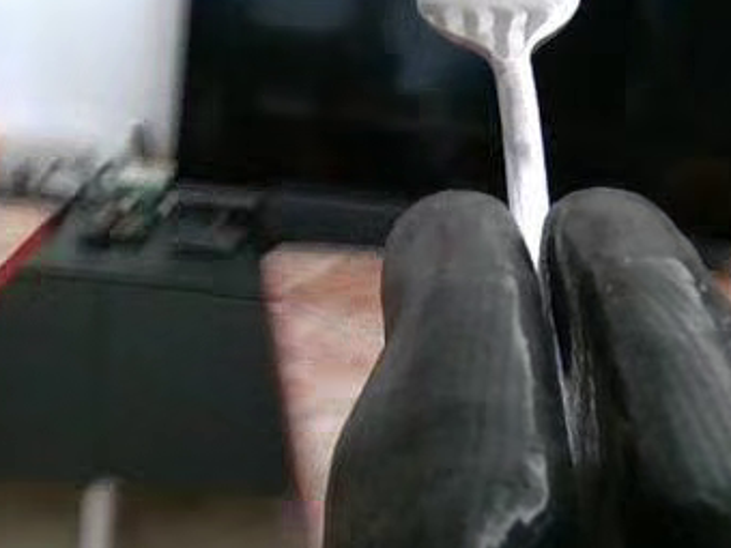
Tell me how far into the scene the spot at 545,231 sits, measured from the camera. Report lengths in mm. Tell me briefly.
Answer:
Roughly 96 mm.
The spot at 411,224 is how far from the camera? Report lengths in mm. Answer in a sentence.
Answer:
That's 92 mm.
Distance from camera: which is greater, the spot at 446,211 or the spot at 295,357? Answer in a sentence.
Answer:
The spot at 295,357 sits farther back.
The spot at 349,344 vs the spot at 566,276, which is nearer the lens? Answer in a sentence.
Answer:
I'd say the spot at 566,276.
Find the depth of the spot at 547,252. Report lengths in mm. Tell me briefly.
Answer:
About 92 mm from the camera.
